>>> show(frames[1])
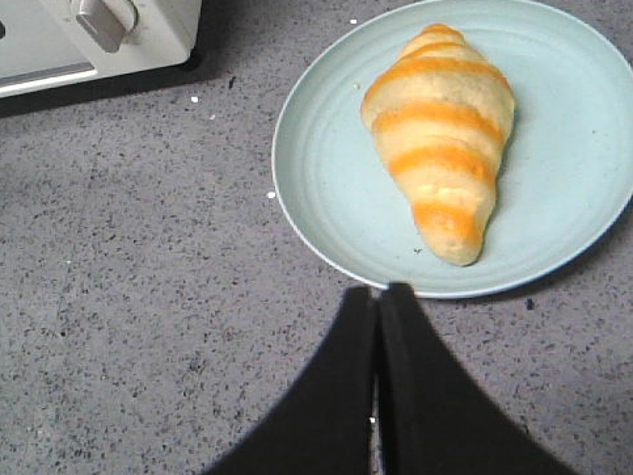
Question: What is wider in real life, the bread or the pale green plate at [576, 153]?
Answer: The pale green plate.

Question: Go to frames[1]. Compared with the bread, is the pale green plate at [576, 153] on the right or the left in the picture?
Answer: Right.

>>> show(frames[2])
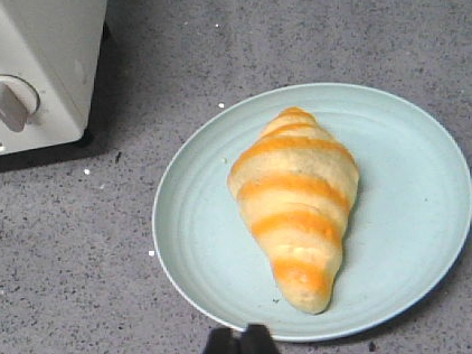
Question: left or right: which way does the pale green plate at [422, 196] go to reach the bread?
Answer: Left.

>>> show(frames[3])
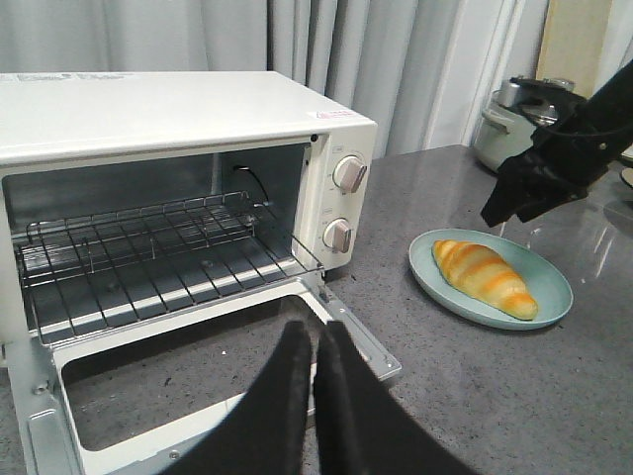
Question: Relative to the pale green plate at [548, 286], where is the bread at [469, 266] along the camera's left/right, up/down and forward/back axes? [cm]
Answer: Left by 11.1 cm, up by 2.8 cm and back by 3.1 cm.

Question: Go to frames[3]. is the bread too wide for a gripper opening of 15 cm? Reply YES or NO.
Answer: NO.

